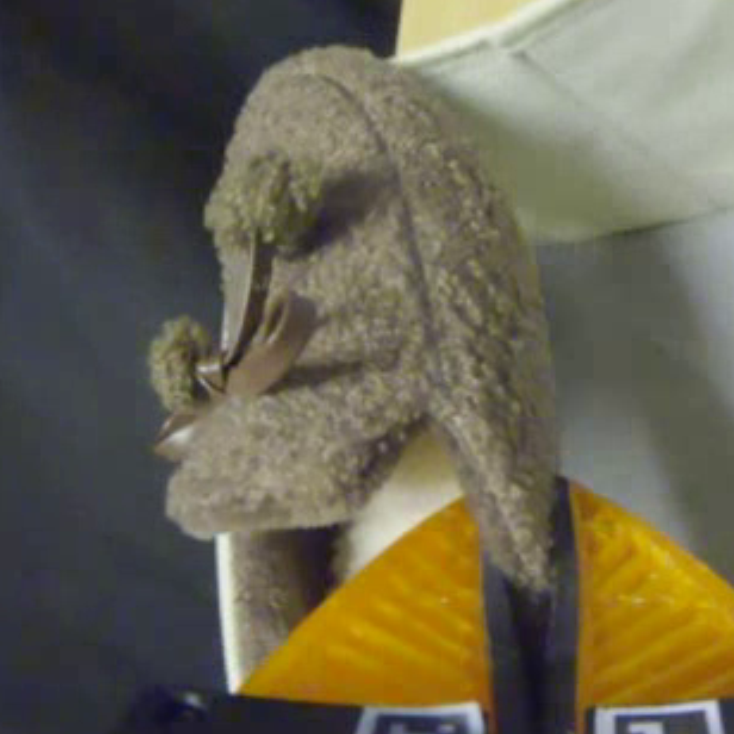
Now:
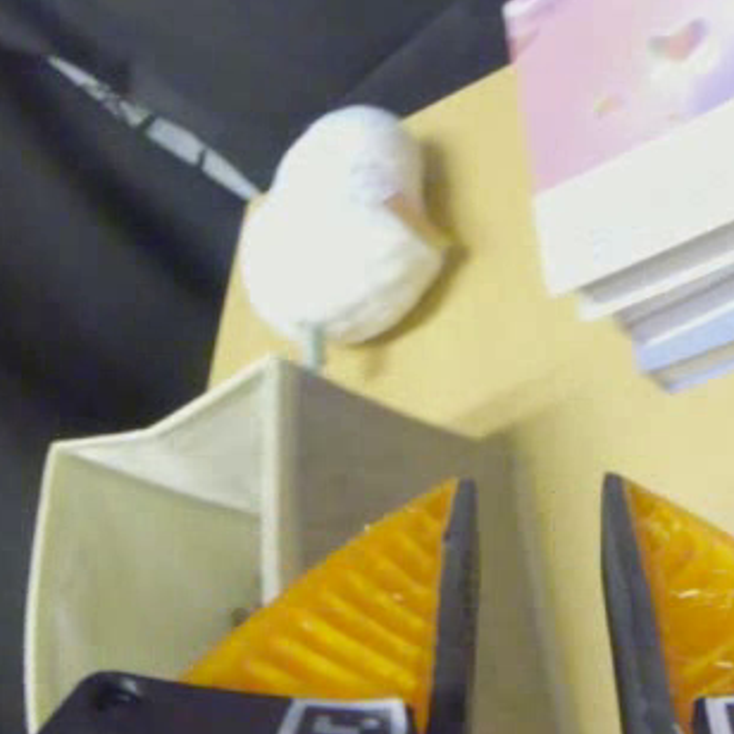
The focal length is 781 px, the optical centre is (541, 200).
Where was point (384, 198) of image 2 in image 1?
out of view
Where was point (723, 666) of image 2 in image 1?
on the gripper
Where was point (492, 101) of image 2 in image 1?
out of view
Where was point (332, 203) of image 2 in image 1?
out of view
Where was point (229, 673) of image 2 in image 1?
on the gripper
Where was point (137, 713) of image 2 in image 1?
on the gripper
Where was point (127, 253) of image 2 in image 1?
out of view
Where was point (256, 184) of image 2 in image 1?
out of view
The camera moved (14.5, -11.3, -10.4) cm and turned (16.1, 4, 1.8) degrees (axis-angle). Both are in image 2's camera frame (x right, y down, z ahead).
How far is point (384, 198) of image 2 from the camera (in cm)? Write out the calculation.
Match in image 1: out of view, so can't triangulate
Depth ≈ 46.7 cm
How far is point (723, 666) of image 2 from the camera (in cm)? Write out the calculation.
Match in image 1: it moves with the camera, so can't triangulate
Depth ≈ 7.9 cm
